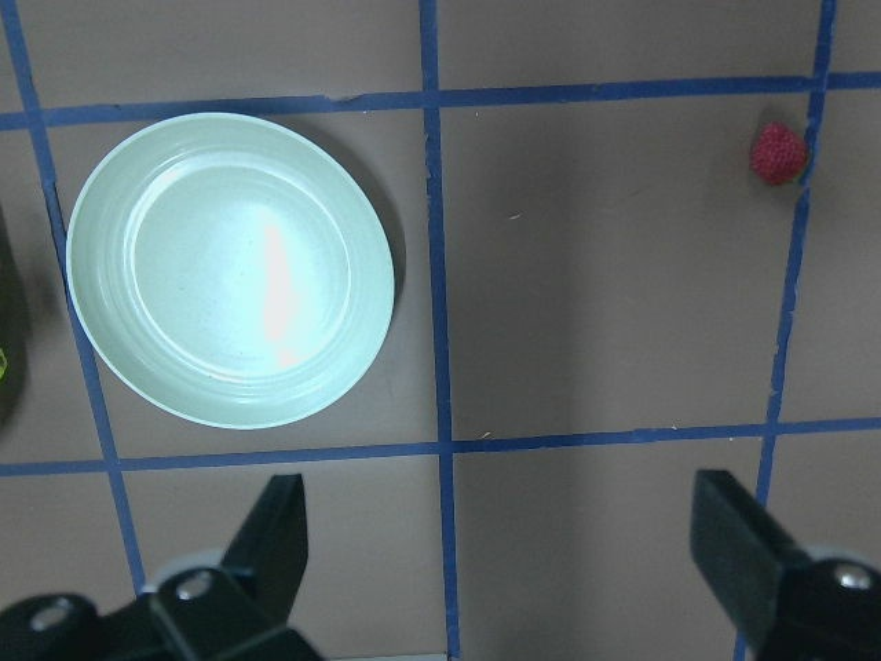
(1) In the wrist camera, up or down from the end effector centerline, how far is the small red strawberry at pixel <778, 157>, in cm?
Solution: up by 9.2
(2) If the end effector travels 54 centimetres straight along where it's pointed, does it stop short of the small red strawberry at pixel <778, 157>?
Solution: no
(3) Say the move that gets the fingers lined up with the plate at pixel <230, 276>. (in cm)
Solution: left by 16.0, up by 1.8
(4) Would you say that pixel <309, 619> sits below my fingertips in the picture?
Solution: yes
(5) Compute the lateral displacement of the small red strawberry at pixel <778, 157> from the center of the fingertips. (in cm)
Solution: right by 17.9
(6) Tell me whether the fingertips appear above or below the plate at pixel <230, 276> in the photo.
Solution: below
